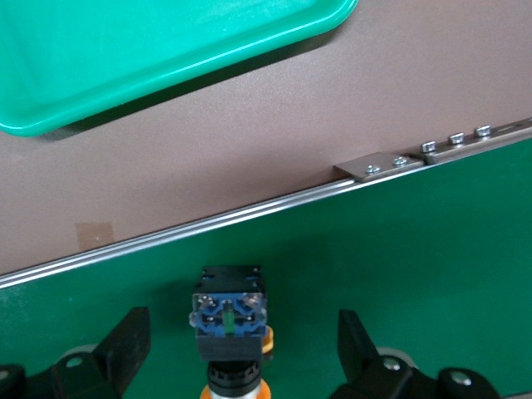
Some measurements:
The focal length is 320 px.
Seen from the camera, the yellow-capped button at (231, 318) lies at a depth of 15 cm.
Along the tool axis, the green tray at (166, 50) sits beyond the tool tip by 7 cm.
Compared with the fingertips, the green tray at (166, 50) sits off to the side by 6 cm to the left.
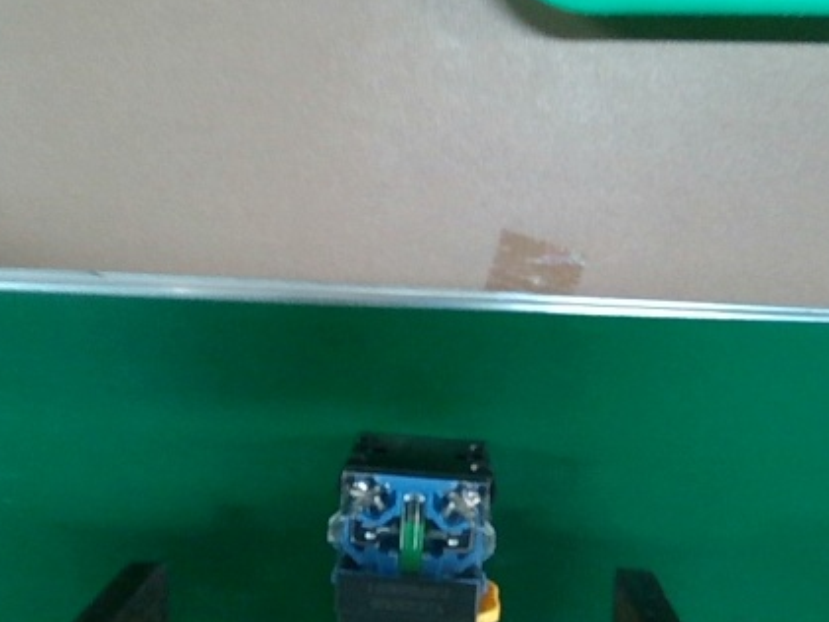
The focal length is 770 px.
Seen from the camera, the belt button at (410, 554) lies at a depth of 15 cm.
